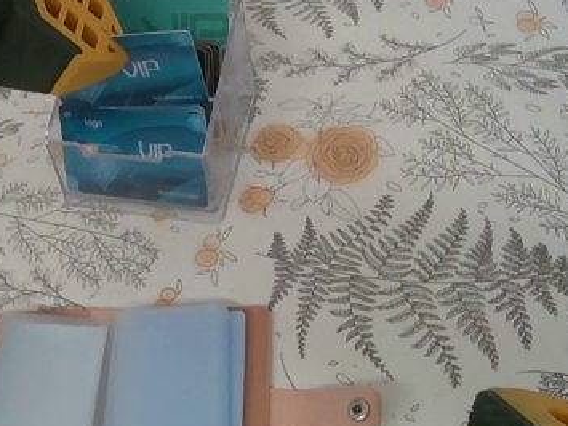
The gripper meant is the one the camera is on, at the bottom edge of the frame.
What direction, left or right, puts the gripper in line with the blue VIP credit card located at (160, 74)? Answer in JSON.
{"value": "left"}
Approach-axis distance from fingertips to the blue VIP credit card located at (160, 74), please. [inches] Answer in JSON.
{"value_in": 10.3}
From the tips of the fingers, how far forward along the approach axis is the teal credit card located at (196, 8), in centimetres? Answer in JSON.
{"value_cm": 30.6}
